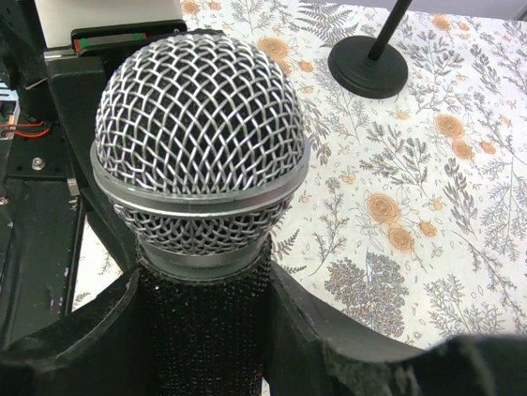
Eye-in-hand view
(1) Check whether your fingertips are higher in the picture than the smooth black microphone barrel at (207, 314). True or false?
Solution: True
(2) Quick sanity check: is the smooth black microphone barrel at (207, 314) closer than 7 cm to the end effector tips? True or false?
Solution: True
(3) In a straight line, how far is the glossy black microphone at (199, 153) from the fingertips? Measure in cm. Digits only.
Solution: 7.8
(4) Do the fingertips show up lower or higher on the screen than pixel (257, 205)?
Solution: Lower
